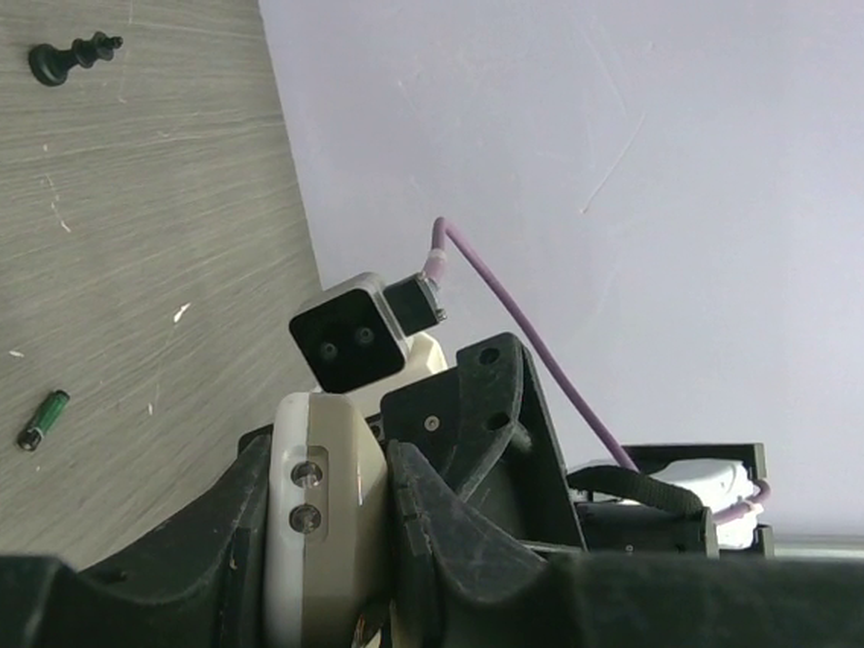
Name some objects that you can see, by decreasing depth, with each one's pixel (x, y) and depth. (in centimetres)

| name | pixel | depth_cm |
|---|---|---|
| black object | [50, 66] | 41.9 |
| green battery | [44, 417] | 39.8 |
| black object | [412, 300] | 28.1 |
| black object | [350, 339] | 28.1 |

